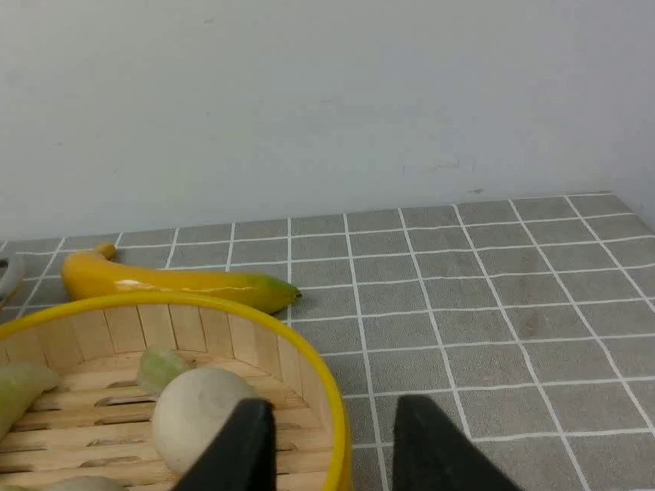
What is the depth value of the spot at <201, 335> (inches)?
15.3
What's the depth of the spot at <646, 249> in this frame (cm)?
51.6
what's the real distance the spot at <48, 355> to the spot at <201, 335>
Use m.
0.086
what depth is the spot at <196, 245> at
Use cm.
56.6
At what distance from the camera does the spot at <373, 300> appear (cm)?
47.9
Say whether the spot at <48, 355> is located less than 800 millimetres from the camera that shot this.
yes
